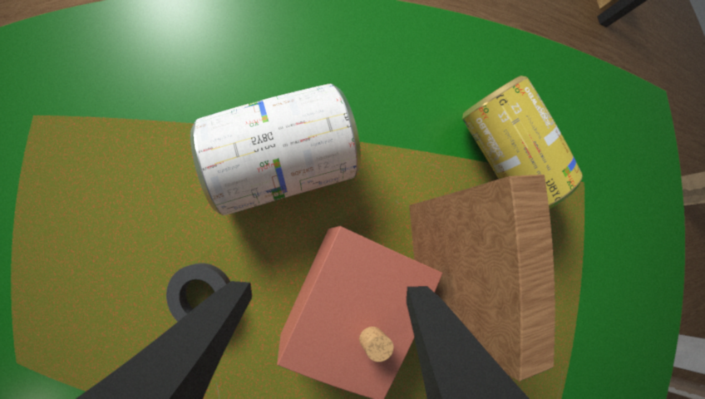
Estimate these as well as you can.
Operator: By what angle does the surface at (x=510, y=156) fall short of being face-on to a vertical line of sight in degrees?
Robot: 64
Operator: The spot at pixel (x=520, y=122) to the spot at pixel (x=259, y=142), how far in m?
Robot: 0.202
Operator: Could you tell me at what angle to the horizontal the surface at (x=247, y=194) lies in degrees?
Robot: 58
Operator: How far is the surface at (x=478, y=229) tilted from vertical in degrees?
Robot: 0
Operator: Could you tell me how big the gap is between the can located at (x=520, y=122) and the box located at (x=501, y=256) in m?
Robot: 0.058
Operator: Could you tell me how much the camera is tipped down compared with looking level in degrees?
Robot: 78
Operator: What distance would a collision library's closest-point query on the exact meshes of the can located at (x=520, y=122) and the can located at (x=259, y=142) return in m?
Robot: 0.109
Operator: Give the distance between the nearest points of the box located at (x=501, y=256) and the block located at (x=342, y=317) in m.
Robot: 0.006
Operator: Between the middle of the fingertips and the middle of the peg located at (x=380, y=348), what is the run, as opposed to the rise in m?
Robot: 0.059
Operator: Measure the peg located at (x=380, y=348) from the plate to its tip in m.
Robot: 0.022
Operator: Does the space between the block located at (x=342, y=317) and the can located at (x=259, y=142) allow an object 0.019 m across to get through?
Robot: Yes
